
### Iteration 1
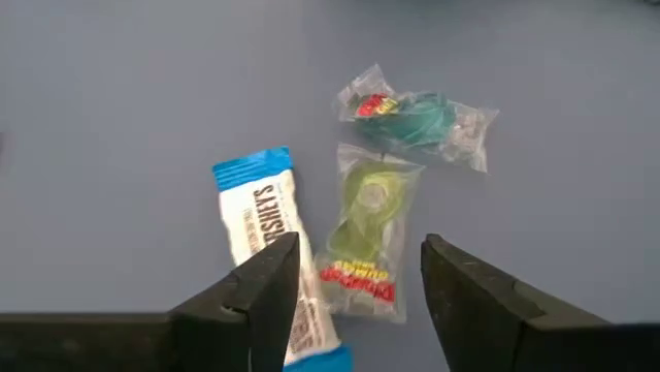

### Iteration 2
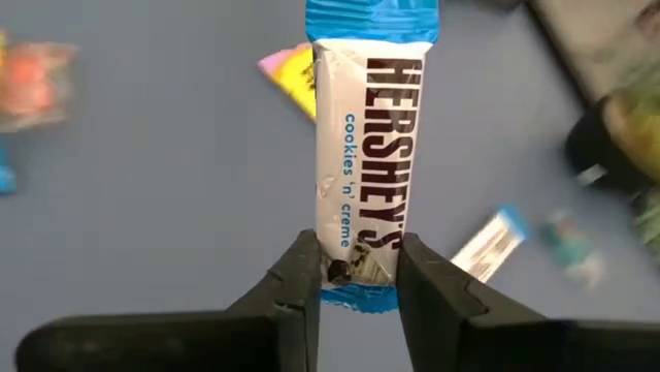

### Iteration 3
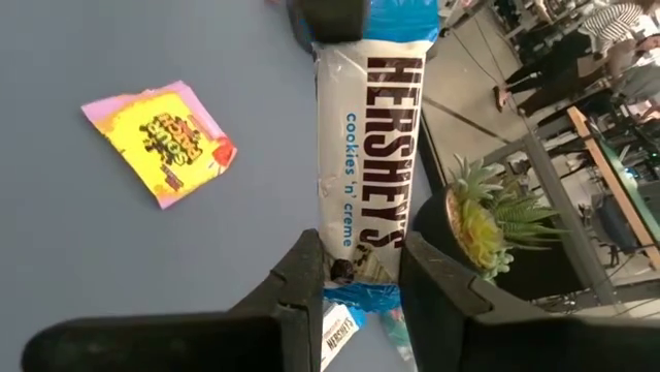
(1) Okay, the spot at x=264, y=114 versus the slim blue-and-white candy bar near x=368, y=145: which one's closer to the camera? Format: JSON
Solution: {"estimate": "slim blue-and-white candy bar near x=368, y=145"}
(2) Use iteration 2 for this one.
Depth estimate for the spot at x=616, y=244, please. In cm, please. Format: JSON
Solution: {"estimate_cm": 31.4}
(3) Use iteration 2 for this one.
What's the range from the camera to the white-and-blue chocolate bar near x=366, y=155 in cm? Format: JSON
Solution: {"estimate_cm": 8.7}
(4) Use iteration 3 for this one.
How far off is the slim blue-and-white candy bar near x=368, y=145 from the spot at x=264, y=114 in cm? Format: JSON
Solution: {"estimate_cm": 23.9}
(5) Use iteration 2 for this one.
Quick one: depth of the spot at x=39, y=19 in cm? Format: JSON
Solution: {"estimate_cm": 21.4}
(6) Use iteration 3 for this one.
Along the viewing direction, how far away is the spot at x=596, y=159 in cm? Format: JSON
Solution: {"estimate_cm": 195.9}
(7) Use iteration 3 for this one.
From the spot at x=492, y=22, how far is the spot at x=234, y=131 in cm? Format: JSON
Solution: {"estimate_cm": 631.4}
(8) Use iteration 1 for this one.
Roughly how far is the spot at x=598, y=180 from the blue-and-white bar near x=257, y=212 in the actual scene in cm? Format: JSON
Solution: {"estimate_cm": 14.2}
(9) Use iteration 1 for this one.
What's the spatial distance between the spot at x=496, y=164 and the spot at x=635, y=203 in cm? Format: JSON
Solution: {"estimate_cm": 5.4}
